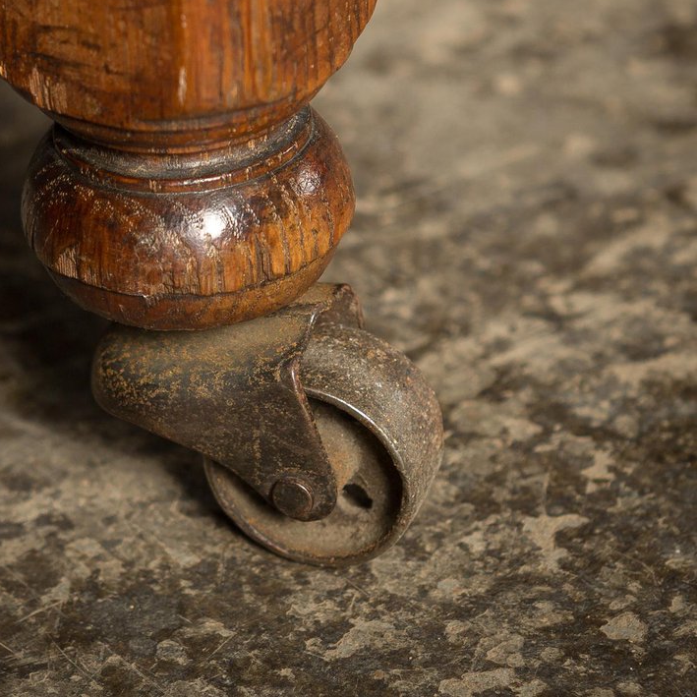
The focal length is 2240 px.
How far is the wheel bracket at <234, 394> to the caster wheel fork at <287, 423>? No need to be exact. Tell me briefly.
My estimate is 1 centimeter.
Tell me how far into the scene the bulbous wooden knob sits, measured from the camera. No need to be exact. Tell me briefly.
Depth: 41 centimeters.
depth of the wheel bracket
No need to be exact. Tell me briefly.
I'd estimate 43 centimeters.
